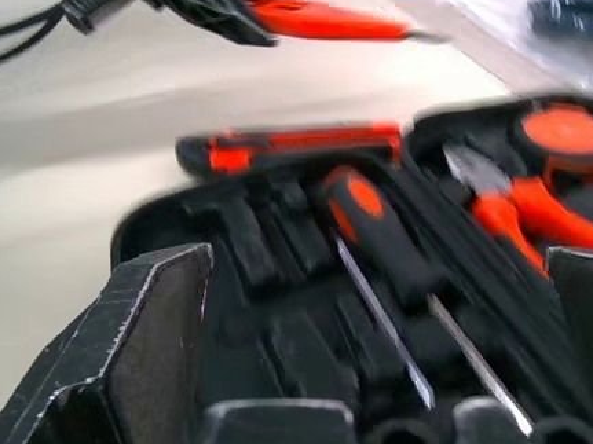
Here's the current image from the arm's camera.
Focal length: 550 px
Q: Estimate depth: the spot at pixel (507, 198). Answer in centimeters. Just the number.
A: 26.1
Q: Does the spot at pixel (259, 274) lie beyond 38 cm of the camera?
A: Nope.
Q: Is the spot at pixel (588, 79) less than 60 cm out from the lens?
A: Yep.
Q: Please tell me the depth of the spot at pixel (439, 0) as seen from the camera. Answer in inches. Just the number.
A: 20.5
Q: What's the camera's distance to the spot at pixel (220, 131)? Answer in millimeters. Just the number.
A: 368
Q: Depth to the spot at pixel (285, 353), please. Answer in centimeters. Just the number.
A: 20.8
